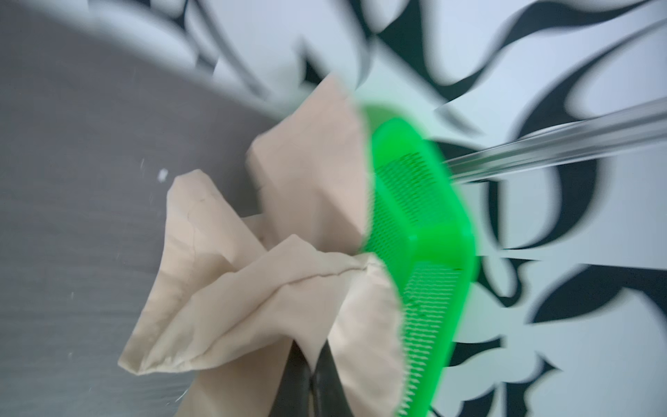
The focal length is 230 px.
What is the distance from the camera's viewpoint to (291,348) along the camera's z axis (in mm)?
76

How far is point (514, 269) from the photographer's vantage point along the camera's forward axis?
0.352 m

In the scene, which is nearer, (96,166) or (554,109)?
(96,166)

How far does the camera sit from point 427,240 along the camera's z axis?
1.380 ft

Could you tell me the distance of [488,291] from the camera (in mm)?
373

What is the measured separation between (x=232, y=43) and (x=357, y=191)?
0.213 m

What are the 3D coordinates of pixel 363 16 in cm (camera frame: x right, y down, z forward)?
(4.2, -16.9, 21.7)

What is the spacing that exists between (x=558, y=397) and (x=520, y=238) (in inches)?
7.35

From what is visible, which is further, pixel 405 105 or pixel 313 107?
pixel 405 105

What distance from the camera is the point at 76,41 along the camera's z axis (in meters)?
0.223

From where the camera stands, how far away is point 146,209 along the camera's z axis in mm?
239

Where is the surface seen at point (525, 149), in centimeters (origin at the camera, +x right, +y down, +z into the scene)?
(30.7, -8.5, 34.7)

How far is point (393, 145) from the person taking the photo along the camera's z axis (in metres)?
0.320

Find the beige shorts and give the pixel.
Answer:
(289, 289)

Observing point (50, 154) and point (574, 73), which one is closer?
point (50, 154)

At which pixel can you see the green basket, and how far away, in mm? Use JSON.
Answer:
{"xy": [416, 216], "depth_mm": 410}

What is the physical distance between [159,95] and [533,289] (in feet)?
1.734

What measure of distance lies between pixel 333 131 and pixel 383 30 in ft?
0.350

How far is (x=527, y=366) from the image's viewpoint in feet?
1.040
